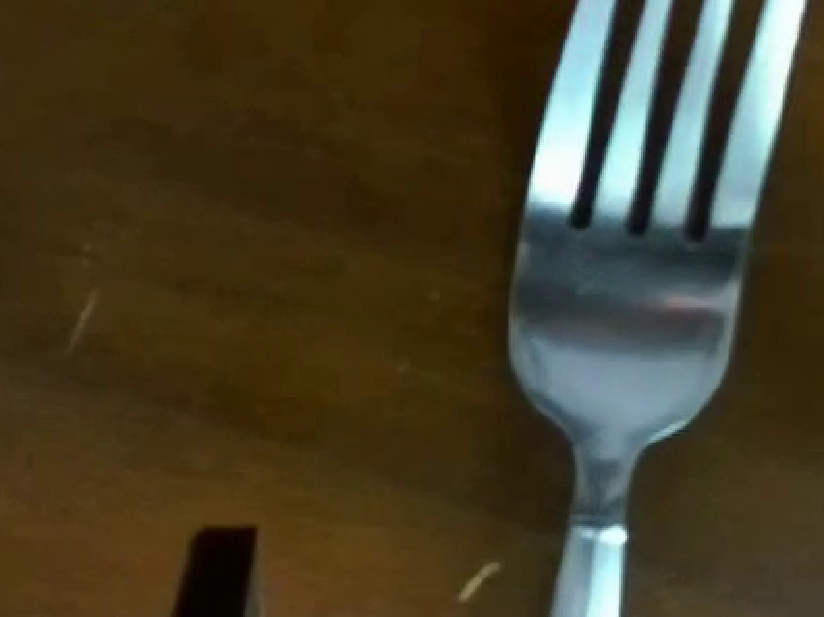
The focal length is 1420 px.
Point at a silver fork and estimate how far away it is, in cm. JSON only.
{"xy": [620, 290], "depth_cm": 17.2}
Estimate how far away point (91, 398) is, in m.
0.183
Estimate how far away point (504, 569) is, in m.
0.186
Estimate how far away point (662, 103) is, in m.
0.167
